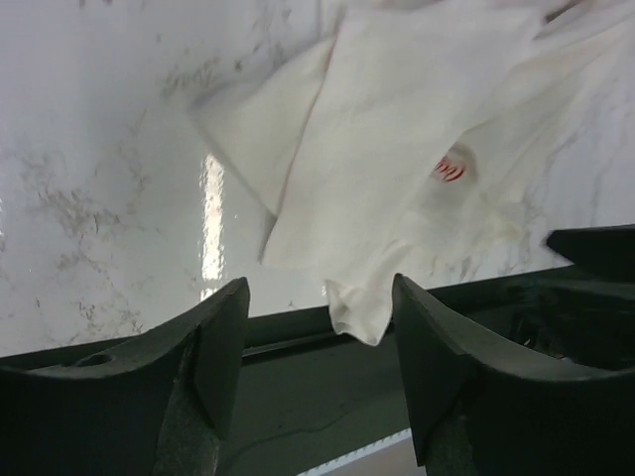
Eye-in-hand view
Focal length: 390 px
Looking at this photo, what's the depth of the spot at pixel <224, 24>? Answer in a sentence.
Looking through the camera, the spot at pixel <224, 24> is about 0.219 meters away.
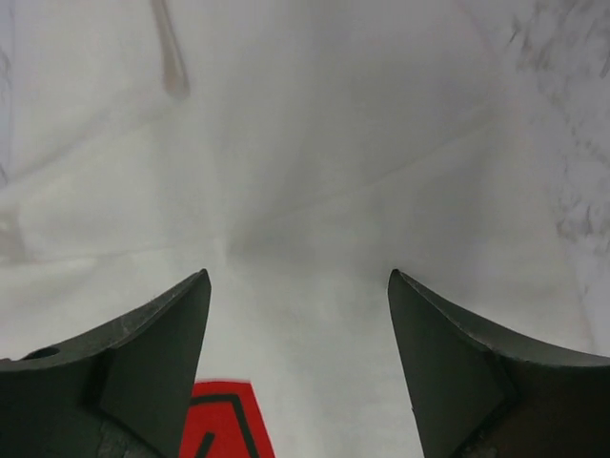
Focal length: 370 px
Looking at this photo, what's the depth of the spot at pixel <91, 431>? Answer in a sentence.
Looking through the camera, the spot at pixel <91, 431> is about 0.067 meters away.
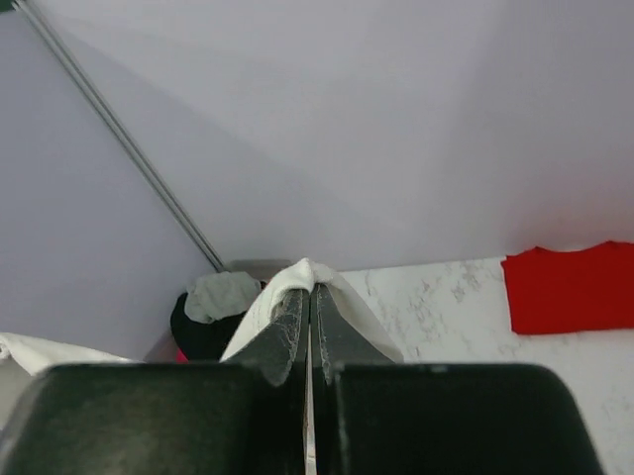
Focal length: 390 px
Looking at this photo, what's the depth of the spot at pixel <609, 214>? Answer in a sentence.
Looking through the camera, the spot at pixel <609, 214> is about 0.748 meters away.
